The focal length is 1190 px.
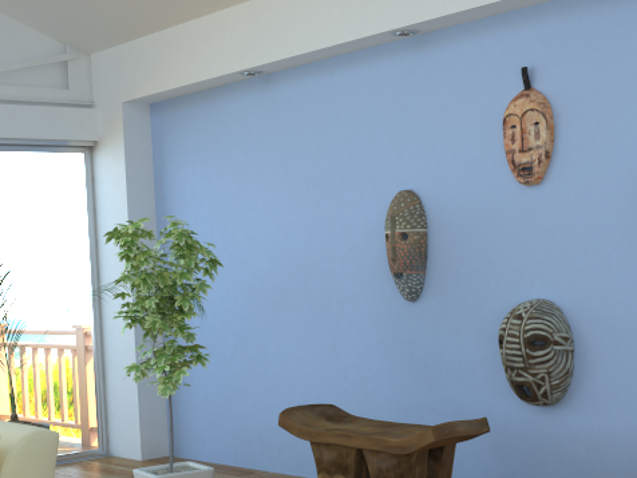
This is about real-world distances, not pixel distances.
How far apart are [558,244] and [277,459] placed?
2.32 meters

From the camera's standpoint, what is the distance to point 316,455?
202 inches

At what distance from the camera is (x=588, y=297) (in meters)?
4.90

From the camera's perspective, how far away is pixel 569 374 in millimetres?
4959

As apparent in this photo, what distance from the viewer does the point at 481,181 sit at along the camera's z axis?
534cm

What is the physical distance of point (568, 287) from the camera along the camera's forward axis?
4979 millimetres

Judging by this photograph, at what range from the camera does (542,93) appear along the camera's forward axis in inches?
199

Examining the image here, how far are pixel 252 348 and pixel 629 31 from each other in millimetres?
2949

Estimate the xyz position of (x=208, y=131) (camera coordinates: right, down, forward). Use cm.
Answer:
(-64, -63, 698)

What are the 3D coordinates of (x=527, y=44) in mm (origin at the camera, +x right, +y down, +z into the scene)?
(905, -837, 5116)

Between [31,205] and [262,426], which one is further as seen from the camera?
[31,205]

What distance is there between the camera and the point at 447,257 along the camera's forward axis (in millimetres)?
5517

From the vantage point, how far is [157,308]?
5383 mm

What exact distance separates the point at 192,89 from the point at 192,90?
0.17ft

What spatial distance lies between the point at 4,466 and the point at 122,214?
363cm

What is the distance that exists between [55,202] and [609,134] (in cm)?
390

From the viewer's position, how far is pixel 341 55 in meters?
6.05

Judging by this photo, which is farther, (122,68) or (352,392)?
(122,68)

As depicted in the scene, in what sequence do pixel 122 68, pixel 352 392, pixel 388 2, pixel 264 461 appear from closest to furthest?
pixel 388 2, pixel 352 392, pixel 264 461, pixel 122 68

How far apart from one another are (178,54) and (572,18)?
2660 mm

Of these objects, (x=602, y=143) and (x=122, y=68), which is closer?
(x=602, y=143)

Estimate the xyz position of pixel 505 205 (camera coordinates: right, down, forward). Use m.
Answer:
(0.83, -0.15, 5.24)

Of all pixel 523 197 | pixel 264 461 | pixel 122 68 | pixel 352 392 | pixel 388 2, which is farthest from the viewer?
pixel 122 68
